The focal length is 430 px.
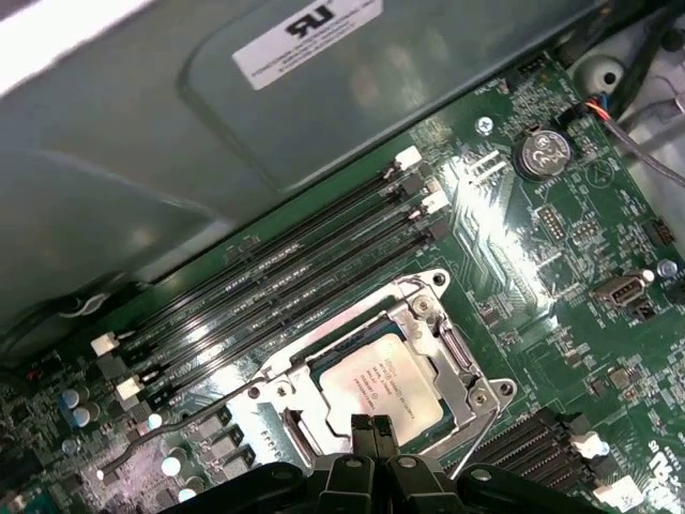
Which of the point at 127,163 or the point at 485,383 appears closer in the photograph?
the point at 127,163

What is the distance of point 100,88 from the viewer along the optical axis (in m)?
0.061

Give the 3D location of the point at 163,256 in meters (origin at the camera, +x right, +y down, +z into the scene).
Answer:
(-0.075, -0.003, 0.178)

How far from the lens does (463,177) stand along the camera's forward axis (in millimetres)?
184

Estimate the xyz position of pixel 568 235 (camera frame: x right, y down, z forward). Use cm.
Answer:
(9.9, -1.2, 18.3)

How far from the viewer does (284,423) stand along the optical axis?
0.177 meters

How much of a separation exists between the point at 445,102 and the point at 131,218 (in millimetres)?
136

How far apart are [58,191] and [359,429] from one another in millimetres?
105

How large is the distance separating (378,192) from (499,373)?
0.309ft

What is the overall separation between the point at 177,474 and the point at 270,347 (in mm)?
69

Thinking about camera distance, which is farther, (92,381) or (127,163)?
(92,381)

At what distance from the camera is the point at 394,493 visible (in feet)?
0.320

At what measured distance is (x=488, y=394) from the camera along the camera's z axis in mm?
177

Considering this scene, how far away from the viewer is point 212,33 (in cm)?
6.4

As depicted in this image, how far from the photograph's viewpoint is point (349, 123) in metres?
0.143

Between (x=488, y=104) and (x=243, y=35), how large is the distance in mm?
145

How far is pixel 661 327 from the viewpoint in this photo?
182 mm

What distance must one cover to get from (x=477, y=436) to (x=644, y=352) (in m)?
0.081

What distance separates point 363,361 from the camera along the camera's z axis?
0.175 metres

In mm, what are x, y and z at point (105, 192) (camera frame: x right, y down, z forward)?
(-52, -16, 93)

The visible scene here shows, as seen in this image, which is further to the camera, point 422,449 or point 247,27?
point 422,449
